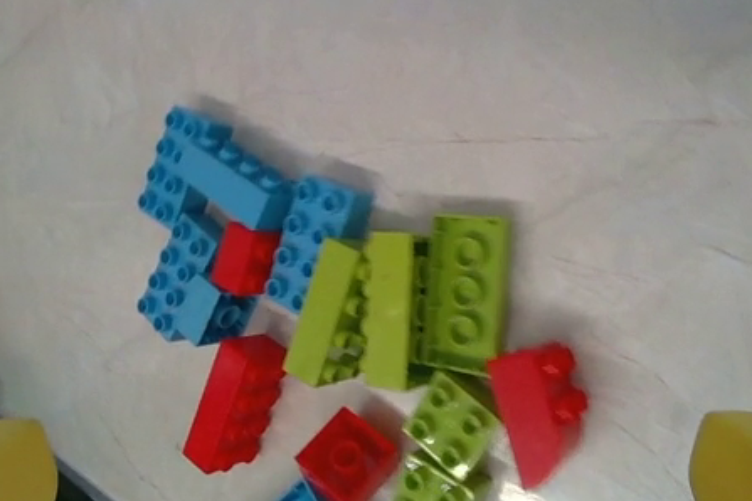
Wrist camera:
Gripper pointing at the blue brick located at 327,207 with under 0.04 metres of offset from its axis? no
left or right of the jaws: the lime green brick located at 323,357 left
Forward gap along the approach axis between gripper tips and the blue brick located at 327,207? Use m. A rough figure will do. Just the number. 0.20
